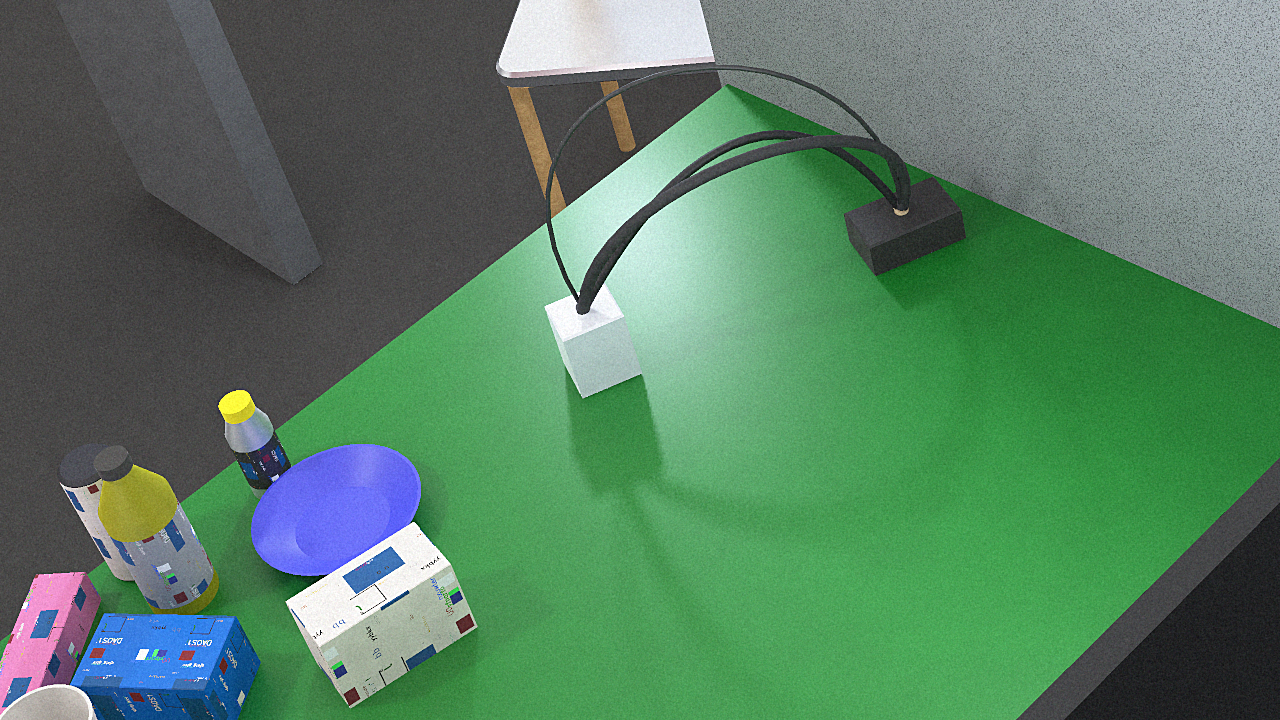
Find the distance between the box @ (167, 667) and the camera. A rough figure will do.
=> about 1.9 m
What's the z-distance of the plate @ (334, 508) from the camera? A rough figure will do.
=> about 2.1 m
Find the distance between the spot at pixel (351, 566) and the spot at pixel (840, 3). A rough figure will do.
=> about 0.7 m
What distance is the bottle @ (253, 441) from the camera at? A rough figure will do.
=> about 2.0 m
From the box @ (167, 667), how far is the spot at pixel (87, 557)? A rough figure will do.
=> about 1.7 m
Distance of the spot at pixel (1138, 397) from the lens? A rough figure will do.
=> about 1.9 m
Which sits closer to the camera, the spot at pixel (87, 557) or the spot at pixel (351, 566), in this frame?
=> the spot at pixel (351, 566)
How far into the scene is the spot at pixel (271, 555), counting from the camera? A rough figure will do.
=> about 2.0 m
